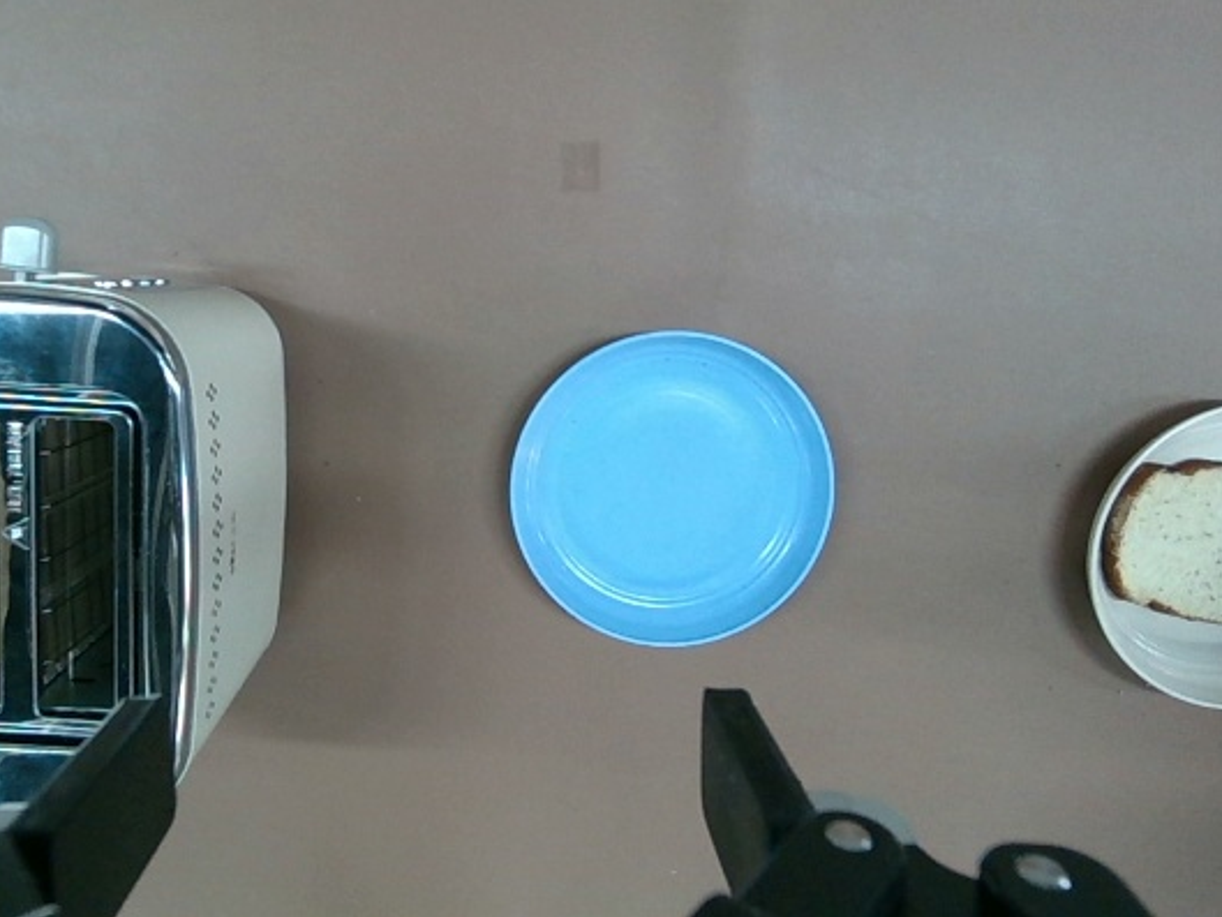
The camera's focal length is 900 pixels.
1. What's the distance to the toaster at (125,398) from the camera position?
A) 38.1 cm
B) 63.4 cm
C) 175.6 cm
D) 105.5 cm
A
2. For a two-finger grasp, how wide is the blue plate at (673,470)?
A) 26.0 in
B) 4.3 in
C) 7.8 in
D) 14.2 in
C
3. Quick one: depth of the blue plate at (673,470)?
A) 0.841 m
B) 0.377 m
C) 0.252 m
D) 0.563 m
D
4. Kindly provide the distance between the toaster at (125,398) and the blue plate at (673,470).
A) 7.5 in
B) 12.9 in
B
